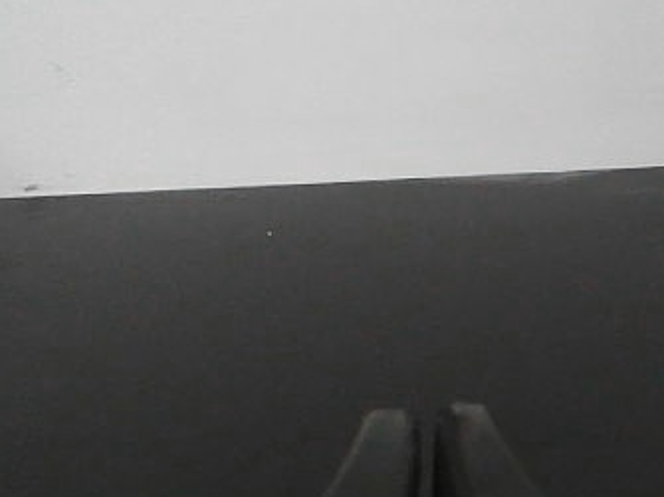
In camera coordinates, point (x=605, y=220) has a depth of 0.738 meters.
In this photo, of point (x=106, y=393) and point (x=310, y=32), the one closer to the camera is point (x=106, y=393).
The z-distance from the camera to point (x=478, y=296) is 0.626 meters.
